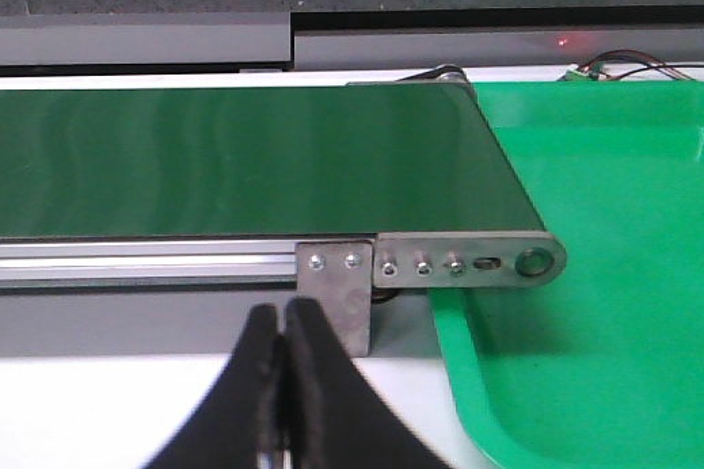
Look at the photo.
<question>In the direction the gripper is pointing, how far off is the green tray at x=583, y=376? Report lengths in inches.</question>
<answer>approx. 6 in</answer>
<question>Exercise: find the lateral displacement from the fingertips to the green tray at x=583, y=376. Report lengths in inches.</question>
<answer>5 in right</answer>
